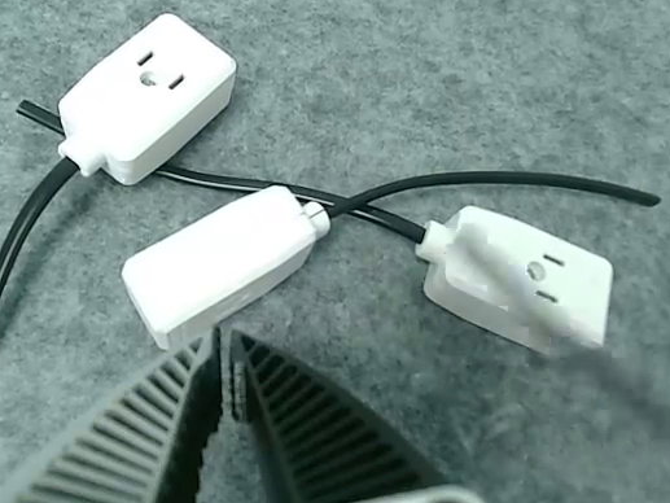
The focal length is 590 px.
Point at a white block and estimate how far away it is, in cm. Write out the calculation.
Position in the image: (224, 263)
Opposite edges: (138, 312), (308, 217)
Apparent size = √((308 - 138)² + (312 - 217)²) = 195 px
Physical size ≈ 4.2 cm
Depth = focal length · physical size / apparent size = 590 · 4.2 / 195 = 12.7 cm
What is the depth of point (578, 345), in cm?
15.9
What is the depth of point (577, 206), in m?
0.17
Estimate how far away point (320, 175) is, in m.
0.16
